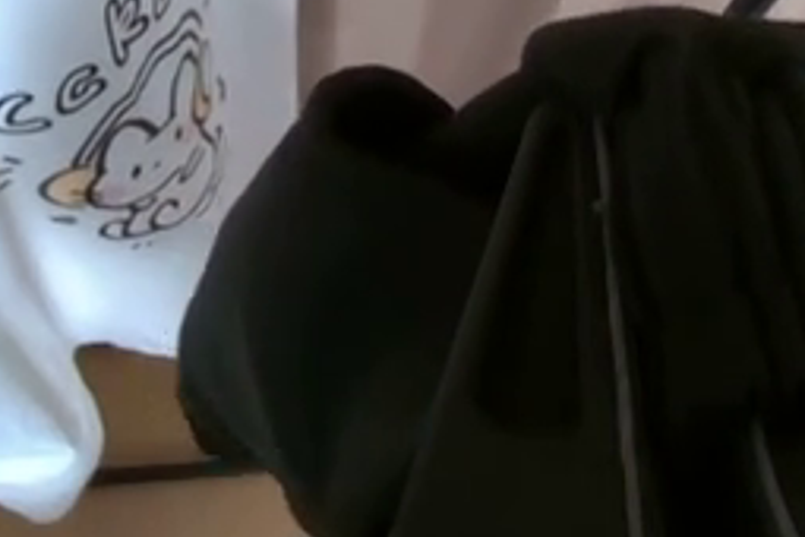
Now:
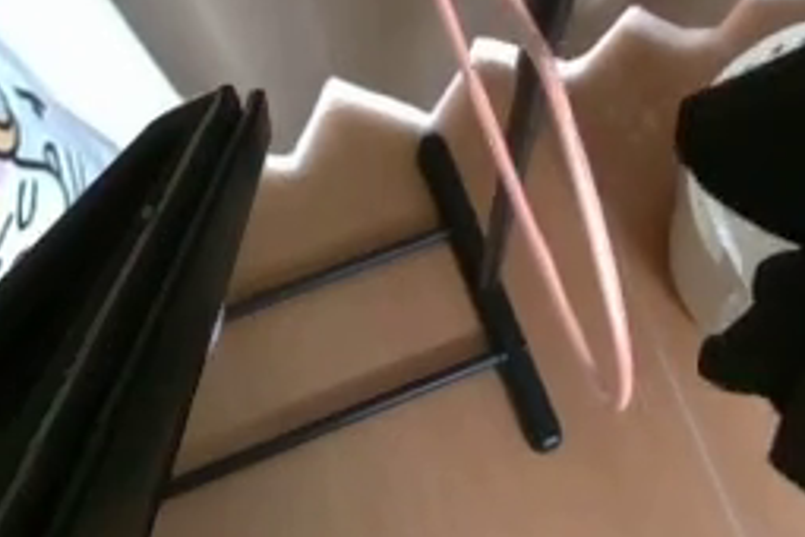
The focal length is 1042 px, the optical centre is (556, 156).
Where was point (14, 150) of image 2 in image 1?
[203, 120]
